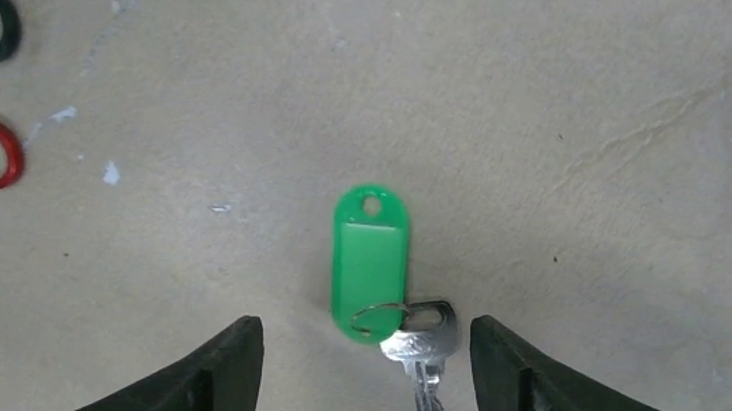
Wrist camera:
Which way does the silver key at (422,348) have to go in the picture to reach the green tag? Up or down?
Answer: up
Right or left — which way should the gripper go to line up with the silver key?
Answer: right
